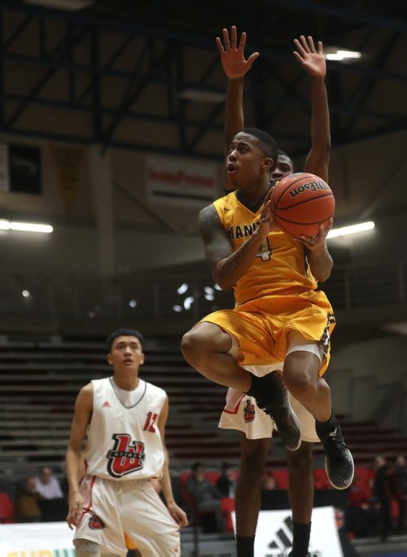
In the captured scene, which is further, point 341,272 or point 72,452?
point 341,272

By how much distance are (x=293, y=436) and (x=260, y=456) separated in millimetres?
530

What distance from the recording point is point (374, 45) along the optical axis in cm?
2370

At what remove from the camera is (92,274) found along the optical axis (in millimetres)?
23297

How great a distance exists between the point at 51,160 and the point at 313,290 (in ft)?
60.6

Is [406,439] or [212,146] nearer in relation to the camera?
[406,439]

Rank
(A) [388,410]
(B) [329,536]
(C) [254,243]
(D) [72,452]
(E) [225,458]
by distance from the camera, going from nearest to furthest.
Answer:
1. (C) [254,243]
2. (D) [72,452]
3. (B) [329,536]
4. (E) [225,458]
5. (A) [388,410]

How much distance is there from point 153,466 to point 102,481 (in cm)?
38

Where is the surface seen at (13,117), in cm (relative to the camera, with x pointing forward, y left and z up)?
(2238, 416, 352)

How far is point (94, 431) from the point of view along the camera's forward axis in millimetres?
7281

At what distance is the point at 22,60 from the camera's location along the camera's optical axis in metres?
19.8

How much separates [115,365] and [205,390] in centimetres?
1452

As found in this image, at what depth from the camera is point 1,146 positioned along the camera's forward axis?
22281 millimetres

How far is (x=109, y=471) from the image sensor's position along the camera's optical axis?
712cm

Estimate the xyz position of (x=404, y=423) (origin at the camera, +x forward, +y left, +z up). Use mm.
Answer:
(22375, -4395, -3164)

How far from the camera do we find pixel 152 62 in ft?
67.9

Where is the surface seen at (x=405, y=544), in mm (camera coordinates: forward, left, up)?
(13164, -2606, -3425)

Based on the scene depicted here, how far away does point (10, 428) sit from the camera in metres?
18.6

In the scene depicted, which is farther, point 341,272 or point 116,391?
point 341,272

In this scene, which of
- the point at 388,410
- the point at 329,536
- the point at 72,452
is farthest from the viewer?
the point at 388,410

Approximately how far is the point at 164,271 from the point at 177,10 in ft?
19.7

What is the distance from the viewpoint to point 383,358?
23609 mm

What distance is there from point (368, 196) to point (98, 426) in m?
17.8
